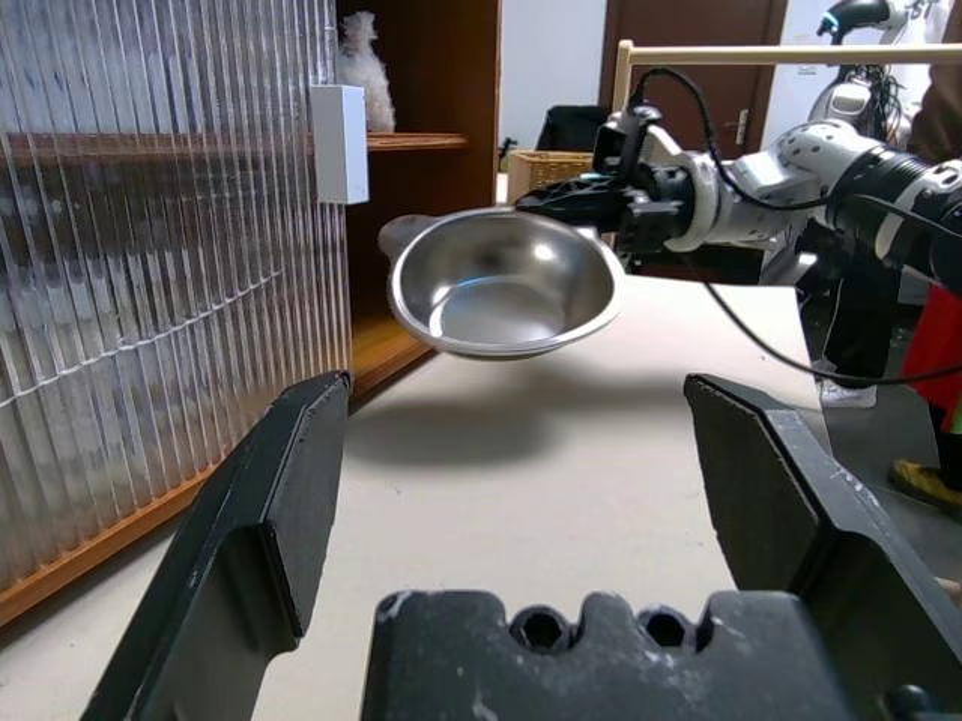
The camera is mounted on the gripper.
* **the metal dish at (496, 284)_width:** 139 mm.
